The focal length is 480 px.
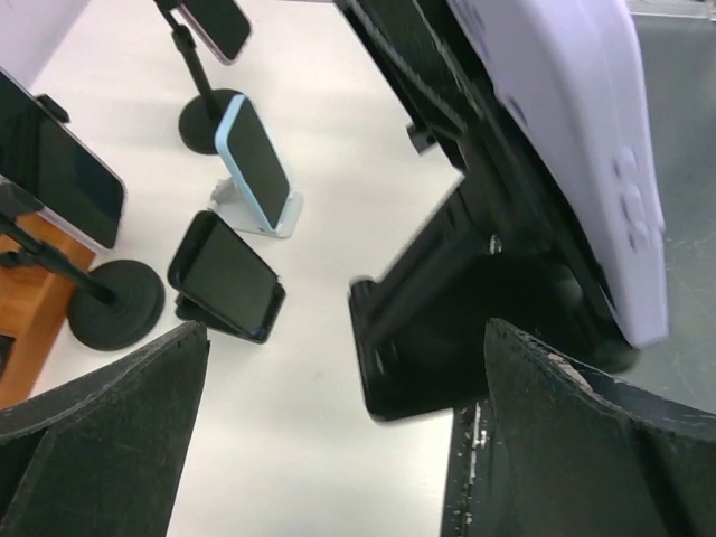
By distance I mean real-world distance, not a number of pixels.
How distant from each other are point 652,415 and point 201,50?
0.82m

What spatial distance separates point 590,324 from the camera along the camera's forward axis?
0.559 feet

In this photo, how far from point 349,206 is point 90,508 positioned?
1.763 feet

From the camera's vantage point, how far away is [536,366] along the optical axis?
0.350ft

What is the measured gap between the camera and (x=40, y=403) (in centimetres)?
8.6

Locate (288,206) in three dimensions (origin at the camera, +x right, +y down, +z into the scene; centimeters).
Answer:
(-8.7, -7.7, 59.6)

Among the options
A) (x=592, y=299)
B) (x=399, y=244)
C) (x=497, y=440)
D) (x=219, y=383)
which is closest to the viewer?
(x=592, y=299)

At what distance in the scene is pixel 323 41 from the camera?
2.452 feet

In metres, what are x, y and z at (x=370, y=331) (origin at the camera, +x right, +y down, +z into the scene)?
(0.005, 0.026, 0.201)

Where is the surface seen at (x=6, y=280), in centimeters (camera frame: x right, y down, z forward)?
(-41.9, 1.4, 56.3)

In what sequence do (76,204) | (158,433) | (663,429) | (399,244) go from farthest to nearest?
1. (399,244)
2. (76,204)
3. (158,433)
4. (663,429)

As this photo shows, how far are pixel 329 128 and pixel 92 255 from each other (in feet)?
1.14

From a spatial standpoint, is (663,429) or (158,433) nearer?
(663,429)

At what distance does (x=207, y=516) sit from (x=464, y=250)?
1.369 ft

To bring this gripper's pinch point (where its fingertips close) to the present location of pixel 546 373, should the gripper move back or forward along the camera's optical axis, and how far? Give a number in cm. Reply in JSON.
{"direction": "back", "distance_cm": 4.8}

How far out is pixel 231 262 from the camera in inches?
17.79

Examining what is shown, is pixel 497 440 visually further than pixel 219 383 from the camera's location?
No

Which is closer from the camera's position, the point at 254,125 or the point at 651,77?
the point at 254,125

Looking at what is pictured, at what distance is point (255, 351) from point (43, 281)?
28.3 cm

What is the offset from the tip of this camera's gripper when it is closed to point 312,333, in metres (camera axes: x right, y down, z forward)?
(-0.045, 0.053, 0.381)

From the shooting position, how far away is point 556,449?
97 millimetres

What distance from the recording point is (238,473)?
0.47 meters

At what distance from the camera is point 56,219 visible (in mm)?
344

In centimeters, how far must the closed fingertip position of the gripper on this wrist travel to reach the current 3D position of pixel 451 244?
4.8

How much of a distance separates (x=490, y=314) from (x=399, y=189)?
451mm

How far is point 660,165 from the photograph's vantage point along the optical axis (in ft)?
1.98

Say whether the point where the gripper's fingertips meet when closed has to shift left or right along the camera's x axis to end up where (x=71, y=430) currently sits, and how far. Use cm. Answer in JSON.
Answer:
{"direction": "left", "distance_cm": 4.1}
